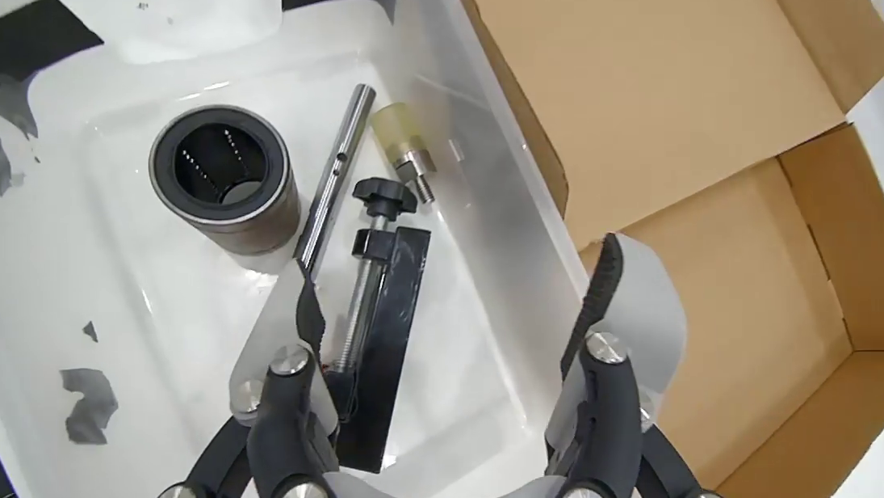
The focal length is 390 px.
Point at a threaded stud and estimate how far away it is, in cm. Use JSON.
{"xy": [404, 147], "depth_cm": 22.8}
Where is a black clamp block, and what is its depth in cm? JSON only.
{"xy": [387, 335], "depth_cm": 21.1}
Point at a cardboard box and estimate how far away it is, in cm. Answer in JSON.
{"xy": [651, 44], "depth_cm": 24.8}
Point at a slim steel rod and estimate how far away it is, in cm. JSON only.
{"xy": [336, 172], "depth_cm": 22.4}
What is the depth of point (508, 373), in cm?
24.5
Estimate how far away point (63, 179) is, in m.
0.195
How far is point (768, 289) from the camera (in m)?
0.319
